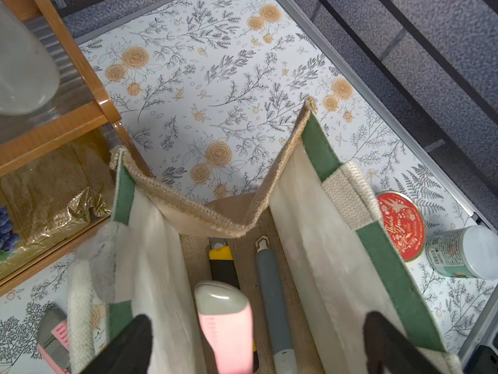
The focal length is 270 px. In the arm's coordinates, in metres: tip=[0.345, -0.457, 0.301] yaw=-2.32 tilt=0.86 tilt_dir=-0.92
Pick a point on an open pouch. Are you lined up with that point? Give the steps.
Open pouch: pixel (319, 201)
Going straight down, the gripper lands at: (214, 295)
Gap right in the image ≈ 0.071 m
Gap up in the image ≈ 0.072 m
Image right, in the arm's axes = (cos(yaw), sin(yaw)) = (cos(-2.32), sin(-2.32)) = (-0.681, -0.732)
Image up, in the arm's axes = (-sin(yaw), cos(yaw)) = (0.732, -0.681)
Move = gap right × image right + gap up × image up = 0.071 × (-0.681, -0.732) + 0.072 × (0.732, -0.681) = (0.004, -0.101) m
New position = tip + move = (0.345, -0.457) + (0.004, -0.101) = (0.349, -0.558) m
Distance to move = √(0.004² + (-0.101)²) = 0.101 m
Lined up (within 0.02 m)? 0.101 ≥ 0.02, so no
